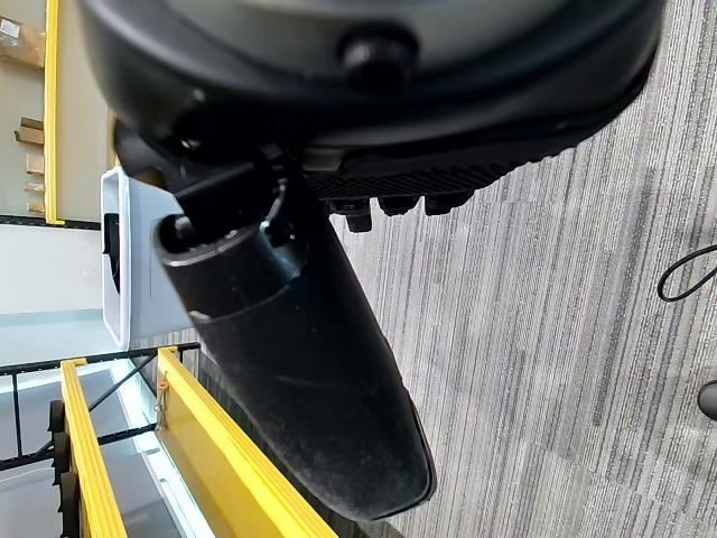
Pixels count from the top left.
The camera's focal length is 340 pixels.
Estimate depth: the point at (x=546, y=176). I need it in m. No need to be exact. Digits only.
0.63

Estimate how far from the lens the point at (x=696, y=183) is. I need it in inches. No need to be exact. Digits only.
19

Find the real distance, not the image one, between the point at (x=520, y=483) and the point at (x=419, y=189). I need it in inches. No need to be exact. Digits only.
32

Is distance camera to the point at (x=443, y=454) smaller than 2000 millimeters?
Yep.

